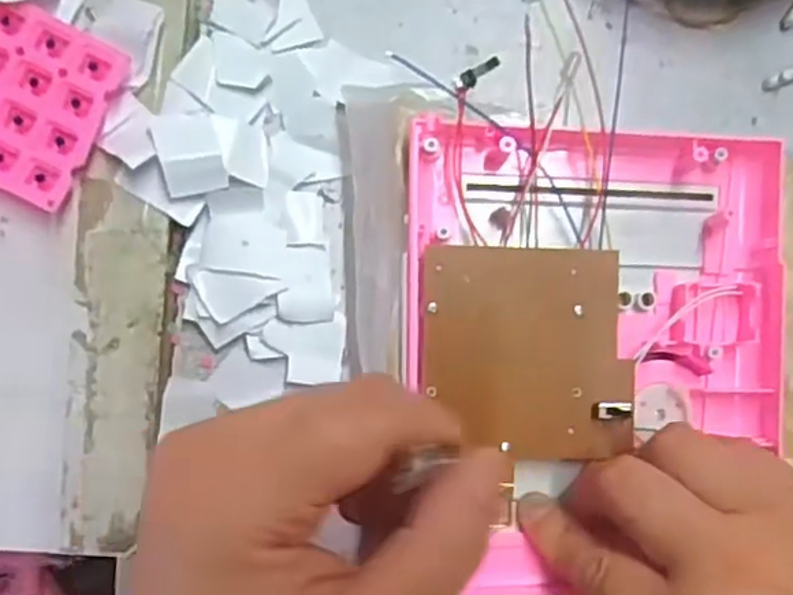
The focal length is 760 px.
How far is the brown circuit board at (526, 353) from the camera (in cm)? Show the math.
Opposite edges: (526, 247), (526, 459)
Actual size ≈ 7.3 cm
Size in the image = 459 − 247 = 212 px
Distance from the camera = focal length × actual size / size in the image = 760 × 7.3 / 212 = 26.2 cm
